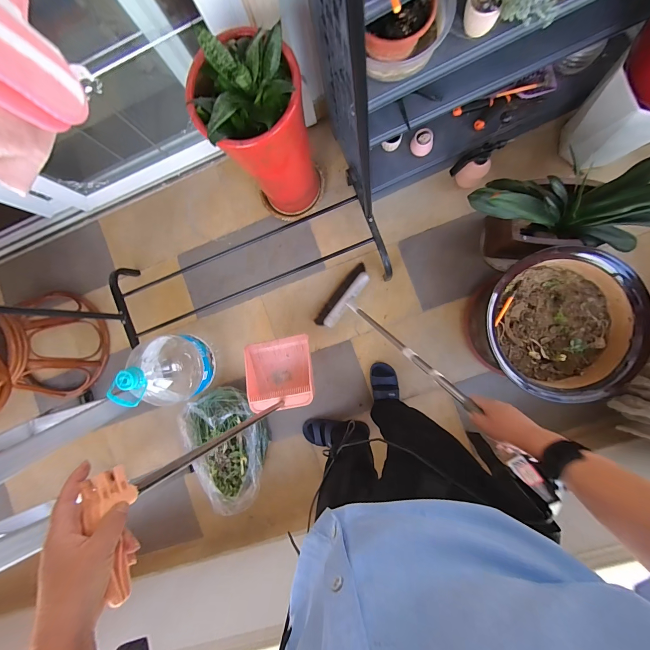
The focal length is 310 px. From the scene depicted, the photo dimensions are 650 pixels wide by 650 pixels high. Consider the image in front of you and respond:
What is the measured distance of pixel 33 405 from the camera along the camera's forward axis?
1.339 metres

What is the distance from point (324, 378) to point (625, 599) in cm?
108.9

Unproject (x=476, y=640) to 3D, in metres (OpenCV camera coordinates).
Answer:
(0.087, 0.181, 0.177)

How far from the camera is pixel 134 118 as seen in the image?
1.277 m

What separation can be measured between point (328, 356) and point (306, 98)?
0.961 m

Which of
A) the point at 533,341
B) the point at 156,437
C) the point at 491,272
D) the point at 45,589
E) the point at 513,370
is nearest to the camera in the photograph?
the point at 45,589

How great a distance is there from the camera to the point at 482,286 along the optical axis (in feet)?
3.746

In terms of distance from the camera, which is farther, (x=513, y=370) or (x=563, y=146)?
(x=563, y=146)

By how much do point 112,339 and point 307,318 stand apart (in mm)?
885

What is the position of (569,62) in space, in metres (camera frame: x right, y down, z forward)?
(0.753, -0.808, 0.948)

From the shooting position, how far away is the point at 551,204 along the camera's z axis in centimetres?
83.1

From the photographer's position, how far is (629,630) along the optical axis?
15.7 cm

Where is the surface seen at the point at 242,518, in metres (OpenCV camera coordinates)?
(-0.366, 0.856, 1.361)

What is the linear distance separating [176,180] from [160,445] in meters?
1.106

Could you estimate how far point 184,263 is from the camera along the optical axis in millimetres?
1290

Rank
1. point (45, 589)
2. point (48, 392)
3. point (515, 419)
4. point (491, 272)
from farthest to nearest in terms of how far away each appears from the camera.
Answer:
point (48, 392) → point (491, 272) → point (515, 419) → point (45, 589)

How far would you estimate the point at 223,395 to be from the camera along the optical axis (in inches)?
48.06

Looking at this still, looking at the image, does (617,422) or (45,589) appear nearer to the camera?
(45,589)

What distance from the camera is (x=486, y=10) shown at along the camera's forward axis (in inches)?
24.62

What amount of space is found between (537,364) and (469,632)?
0.971 metres

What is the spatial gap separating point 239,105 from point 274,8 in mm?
298

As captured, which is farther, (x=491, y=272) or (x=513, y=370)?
(x=491, y=272)

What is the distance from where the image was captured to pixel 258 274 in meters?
1.282
